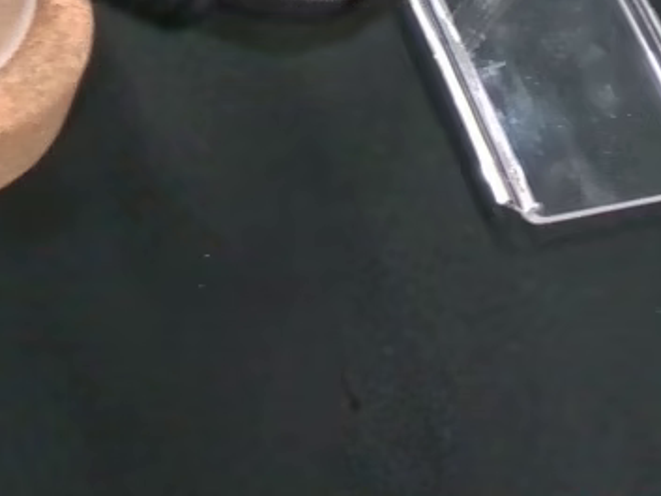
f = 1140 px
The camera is 257 millimeters above the table.
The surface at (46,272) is 0 millimeters above the table.
